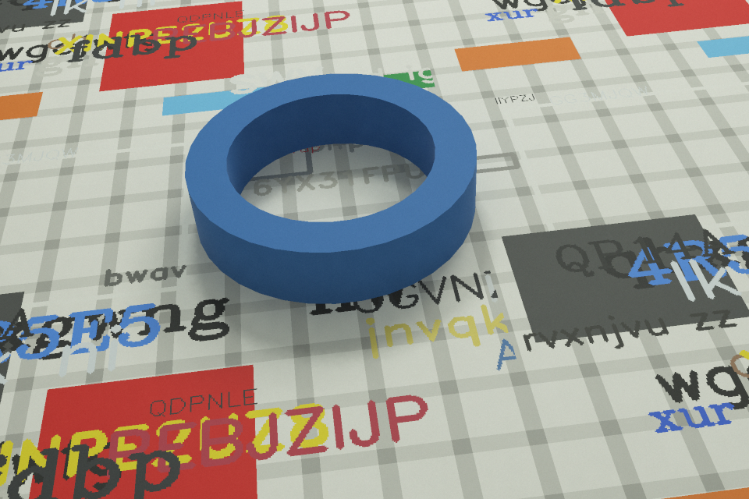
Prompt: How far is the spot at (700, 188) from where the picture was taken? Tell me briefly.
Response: About 35.7 centimeters from the camera.

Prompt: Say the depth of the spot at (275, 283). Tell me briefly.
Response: 32.0 centimeters or so.

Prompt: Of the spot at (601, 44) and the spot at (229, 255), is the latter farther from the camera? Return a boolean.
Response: False

